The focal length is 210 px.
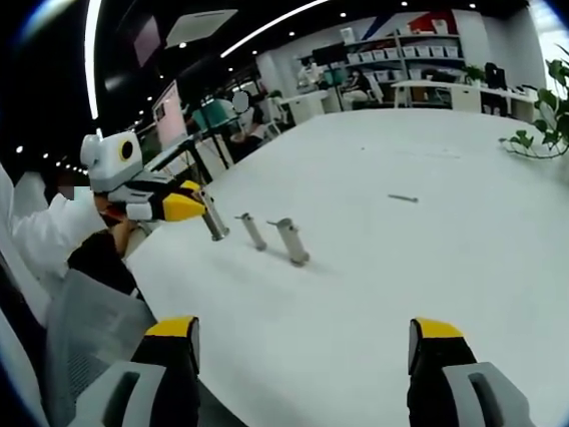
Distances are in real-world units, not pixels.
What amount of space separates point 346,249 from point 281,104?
3.682 meters

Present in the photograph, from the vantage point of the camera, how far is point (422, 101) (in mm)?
3470

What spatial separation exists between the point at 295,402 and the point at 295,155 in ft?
2.025

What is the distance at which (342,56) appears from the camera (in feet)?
9.895

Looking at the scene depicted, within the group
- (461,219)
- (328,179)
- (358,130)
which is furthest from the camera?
(358,130)

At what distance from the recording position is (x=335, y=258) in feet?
0.860

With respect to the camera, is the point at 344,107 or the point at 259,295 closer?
the point at 259,295

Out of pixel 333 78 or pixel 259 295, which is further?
pixel 333 78

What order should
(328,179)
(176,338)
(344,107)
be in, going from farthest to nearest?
(344,107)
(328,179)
(176,338)

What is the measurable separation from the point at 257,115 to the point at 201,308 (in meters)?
2.691

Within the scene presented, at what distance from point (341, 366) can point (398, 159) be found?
0.426 metres

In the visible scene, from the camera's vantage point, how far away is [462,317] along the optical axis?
13.3 centimetres

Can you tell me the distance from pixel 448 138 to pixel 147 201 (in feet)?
2.243

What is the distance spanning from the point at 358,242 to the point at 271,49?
6668 mm

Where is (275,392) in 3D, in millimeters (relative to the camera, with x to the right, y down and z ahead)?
(-10, 164, 146)

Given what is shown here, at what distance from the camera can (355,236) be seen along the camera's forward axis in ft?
0.924

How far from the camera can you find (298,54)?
467.7cm

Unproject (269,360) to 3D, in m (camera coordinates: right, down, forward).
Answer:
(-0.016, 0.146, 0.177)

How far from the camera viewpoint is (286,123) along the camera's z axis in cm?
354.3

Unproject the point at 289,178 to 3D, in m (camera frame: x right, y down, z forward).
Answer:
(0.011, -0.084, 0.511)

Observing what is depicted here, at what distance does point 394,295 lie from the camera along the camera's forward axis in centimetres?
18.9

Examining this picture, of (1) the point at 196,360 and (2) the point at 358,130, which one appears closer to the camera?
(1) the point at 196,360

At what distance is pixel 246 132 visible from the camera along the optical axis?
2.485 meters
